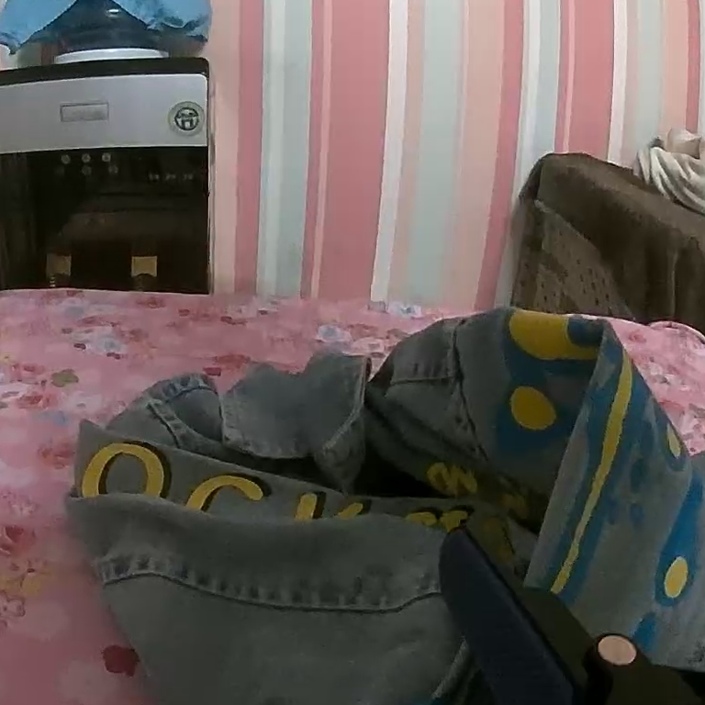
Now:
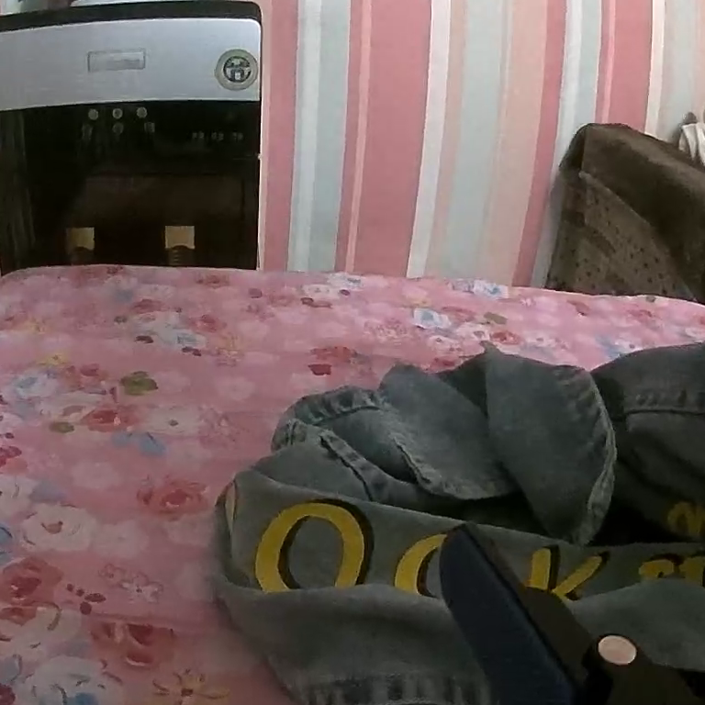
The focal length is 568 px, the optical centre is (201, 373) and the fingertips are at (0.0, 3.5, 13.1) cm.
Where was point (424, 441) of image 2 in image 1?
[251, 417]
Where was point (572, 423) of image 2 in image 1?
[344, 396]
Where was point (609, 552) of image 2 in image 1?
[372, 500]
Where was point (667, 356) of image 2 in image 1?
[416, 338]
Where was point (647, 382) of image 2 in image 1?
[402, 360]
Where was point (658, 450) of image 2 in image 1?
[403, 413]
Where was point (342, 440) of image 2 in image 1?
[168, 407]
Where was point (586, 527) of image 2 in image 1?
[336, 473]
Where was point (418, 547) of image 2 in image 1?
[210, 482]
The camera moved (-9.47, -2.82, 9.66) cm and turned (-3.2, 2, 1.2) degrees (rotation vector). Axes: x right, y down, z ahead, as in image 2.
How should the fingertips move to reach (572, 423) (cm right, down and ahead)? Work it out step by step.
In image 1: (344, 396)
Lens distortion: too large to triangulate
Depth: about 20.4 cm
Right of the camera: about 15.8 cm
Down from the camera: about 2.1 cm
From the fingertips = (right, down, depth) - fingertips = (15.8, 2.1, 20.4) - (0.0, 3.5, 13.1) = (15.8, -1.4, 7.3) cm
If I closed now, would that point be between the fingertips? no
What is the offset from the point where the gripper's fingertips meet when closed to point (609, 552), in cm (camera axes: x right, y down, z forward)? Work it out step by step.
In image 1: (372, 500)
Lens distortion: too large to triangulate
Depth: about 18.6 cm
Right of the camera: about 17.4 cm
Down from the camera: about 7.6 cm
From the fingertips = (right, down, depth) - fingertips = (17.4, 7.6, 18.6) - (0.0, 3.5, 13.1) = (17.4, 4.1, 5.5) cm
If I closed now, would that point be between the fingertips? no
